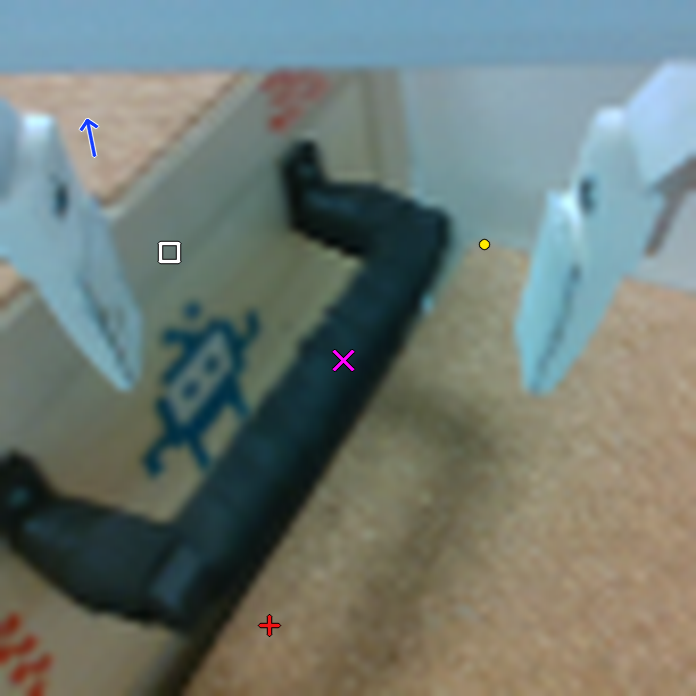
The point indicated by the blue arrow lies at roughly 32.9cm from the camera.
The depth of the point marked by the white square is 32.9cm.
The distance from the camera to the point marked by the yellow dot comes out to 59.5cm.
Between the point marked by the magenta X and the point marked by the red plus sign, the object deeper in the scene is the point marked by the red plus sign.
